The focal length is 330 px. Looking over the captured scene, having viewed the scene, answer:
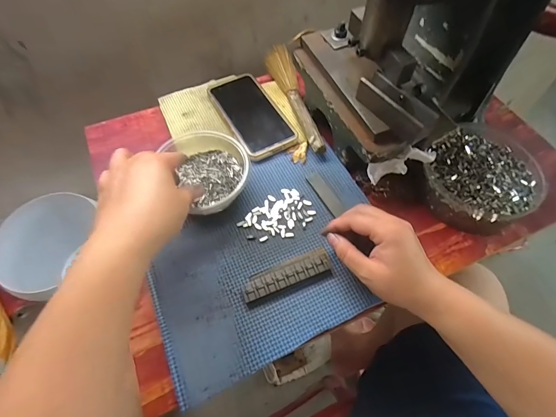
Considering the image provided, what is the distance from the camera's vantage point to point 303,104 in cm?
46.9

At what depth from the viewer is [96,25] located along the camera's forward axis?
59.8 cm

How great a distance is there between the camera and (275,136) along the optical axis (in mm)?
446

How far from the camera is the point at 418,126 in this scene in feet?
1.080

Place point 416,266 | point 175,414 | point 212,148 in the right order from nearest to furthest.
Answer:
point 416,266
point 212,148
point 175,414

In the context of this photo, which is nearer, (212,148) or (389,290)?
(389,290)

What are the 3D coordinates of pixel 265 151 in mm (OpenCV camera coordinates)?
(-17, -76, 438)

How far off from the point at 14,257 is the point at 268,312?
84.8 centimetres

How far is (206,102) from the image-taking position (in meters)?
0.498

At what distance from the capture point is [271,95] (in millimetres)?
507

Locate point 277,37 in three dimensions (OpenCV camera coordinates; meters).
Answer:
(-0.001, -0.343, 0.651)

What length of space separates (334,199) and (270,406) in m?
0.805

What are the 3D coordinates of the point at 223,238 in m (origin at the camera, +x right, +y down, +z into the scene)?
(-0.065, 0.035, 0.383)

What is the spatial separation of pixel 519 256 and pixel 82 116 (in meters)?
1.576

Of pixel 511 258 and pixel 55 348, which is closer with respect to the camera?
pixel 55 348

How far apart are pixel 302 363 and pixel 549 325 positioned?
3.309 ft

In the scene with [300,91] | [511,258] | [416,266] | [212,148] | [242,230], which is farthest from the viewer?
[511,258]

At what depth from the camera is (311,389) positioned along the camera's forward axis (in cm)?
97.5

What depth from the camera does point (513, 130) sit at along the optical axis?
0.491 m

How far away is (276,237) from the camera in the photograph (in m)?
0.381

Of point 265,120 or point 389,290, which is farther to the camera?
point 265,120

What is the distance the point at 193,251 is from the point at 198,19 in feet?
1.597

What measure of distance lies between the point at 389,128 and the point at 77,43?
1.930 ft
